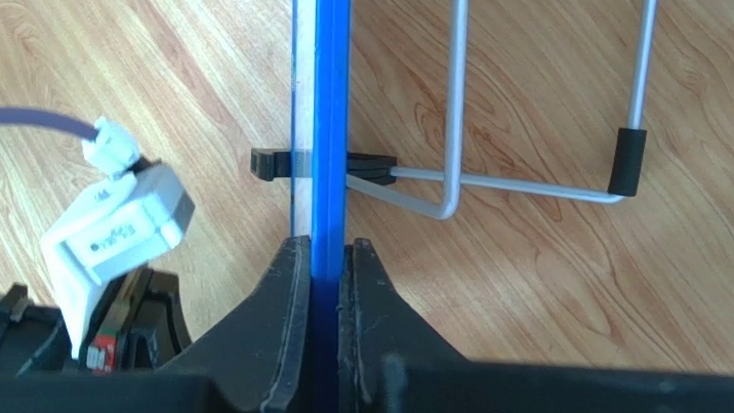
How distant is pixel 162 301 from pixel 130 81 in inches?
6.27

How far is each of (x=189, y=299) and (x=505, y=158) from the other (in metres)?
0.208

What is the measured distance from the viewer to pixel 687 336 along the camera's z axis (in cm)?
27.7

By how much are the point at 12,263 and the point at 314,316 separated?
0.434m

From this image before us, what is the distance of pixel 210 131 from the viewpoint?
370mm

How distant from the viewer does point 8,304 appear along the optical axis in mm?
291

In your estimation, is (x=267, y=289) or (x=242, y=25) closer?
(x=267, y=289)

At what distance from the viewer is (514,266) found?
0.304m

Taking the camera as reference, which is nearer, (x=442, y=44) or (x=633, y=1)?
(x=633, y=1)

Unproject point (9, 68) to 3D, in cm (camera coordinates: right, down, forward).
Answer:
(-25.0, -9.6, 44.0)

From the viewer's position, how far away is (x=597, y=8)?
0.274 m

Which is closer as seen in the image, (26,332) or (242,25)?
(26,332)

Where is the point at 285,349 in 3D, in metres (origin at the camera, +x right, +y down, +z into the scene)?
(-0.011, 0.018, 0.086)

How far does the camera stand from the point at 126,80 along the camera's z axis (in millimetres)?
393

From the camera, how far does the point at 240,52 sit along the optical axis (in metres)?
0.354

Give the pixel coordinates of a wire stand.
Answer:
[458,71]

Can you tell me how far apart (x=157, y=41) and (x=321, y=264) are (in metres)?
0.307

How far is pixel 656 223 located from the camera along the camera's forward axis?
0.276 m
